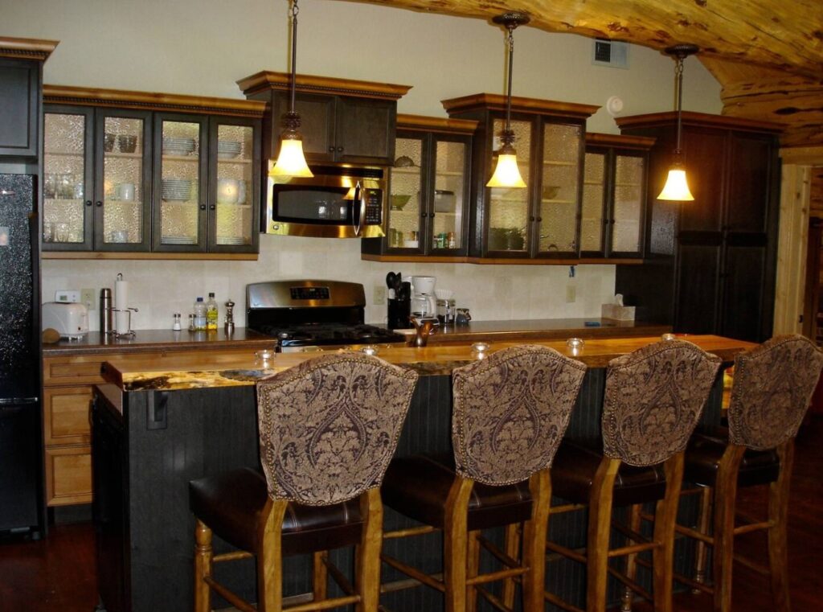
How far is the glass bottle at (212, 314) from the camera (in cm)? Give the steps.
Edges: (212, 292), (211, 331)
Physical size ≈ 22.4 cm
Size in pixels = √((212 − 211)² + (331 − 292)²) = 39 px
Focal length ≈ 900 px
Depth = focal length × physical size / size in pixels = 900 × 22.4 / 39 = 516.9 cm
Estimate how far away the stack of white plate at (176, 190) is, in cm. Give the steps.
Edges: (161, 189), (192, 189)
Physical size ≈ 17.1 cm
Size in pixels = 192 − 161 = 31 px
Depth = focal length × physical size / size in pixels = 900 × 17.1 / 31 = 496.5 cm
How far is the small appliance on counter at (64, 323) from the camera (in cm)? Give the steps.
Edges: (41, 320), (88, 320)
Physical size ≈ 24.6 cm
Size in pixels = 88 − 41 = 47 px
Depth = focal length × physical size / size in pixels = 900 × 24.6 / 47 = 471.1 cm
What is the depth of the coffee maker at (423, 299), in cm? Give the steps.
Edges: (423, 275), (423, 318)
Physical size ≈ 27.9 cm
Size in pixels = 318 − 275 = 43 px
Depth = focal length × physical size / size in pixels = 900 × 27.9 / 43 = 584.0 cm
